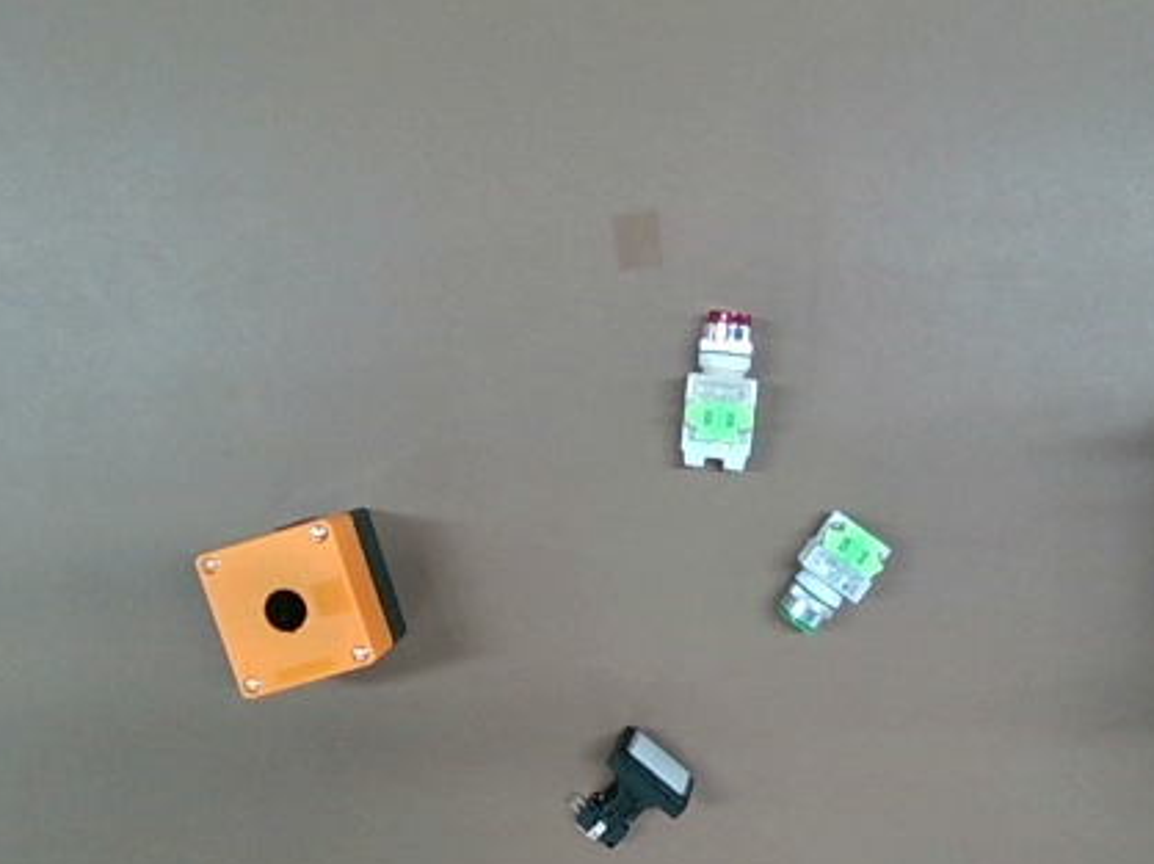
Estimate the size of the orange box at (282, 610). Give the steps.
Physical span ≈ 8.6 cm
Edge pixels: (220, 631), (388, 576)
Span in pixels = sqrt((388 - 220)^2 + (631 - 576)^2) = 177 px
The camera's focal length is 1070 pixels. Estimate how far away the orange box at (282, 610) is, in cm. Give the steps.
Distance = focal length * physical span / span in pixels = 1070 * 8.6 / 177 = 52.0 cm
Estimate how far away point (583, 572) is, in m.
0.599
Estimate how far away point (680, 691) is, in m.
0.609
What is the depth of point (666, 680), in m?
0.608
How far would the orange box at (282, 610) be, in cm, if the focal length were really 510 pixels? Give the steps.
Distance = focal length * physical span / span in pixels = 510 * 8.6 / 177 = 24.8 cm
